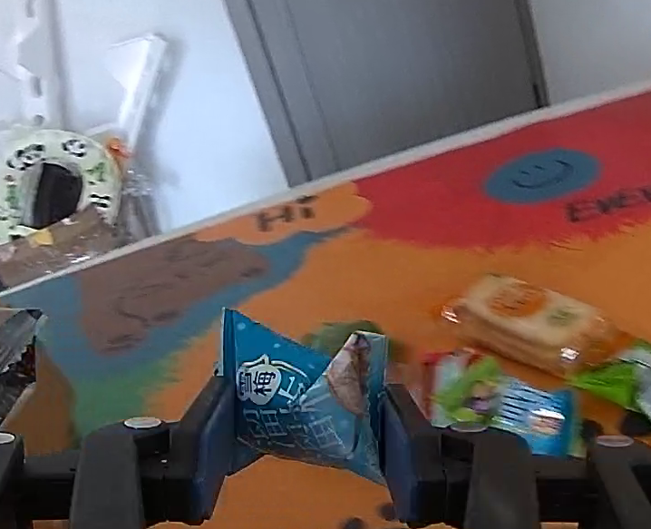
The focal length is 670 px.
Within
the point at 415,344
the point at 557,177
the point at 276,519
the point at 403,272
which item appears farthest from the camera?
the point at 557,177

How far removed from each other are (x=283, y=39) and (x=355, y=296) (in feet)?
5.182

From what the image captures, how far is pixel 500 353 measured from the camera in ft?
1.100

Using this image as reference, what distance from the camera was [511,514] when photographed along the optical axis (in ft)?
0.241

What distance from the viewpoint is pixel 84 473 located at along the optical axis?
0.264 ft

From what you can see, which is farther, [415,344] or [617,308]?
[415,344]

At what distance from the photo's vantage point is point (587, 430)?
27.9 cm

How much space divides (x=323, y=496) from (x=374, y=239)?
23.9 cm

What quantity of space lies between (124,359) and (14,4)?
66.42 inches

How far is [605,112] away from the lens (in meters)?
0.566

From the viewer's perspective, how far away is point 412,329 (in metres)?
0.388

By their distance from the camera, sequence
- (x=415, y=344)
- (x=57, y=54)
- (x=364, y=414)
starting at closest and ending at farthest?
(x=364, y=414) < (x=415, y=344) < (x=57, y=54)

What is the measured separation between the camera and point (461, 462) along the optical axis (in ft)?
0.315

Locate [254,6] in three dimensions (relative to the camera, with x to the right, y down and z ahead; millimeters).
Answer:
(-199, -726, 1815)

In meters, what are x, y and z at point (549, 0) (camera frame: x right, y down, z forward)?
(0.622, -0.718, 1.695)

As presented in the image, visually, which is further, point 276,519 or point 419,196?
point 419,196

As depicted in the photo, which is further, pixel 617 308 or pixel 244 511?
pixel 617 308

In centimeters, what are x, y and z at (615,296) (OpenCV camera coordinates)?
(16.0, 1.9, 35.2)

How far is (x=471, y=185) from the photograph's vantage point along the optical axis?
525mm

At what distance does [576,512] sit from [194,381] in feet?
1.119

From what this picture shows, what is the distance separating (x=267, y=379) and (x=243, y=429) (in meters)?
0.011

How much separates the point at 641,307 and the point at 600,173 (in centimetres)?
16.9

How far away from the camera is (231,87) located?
1910 millimetres
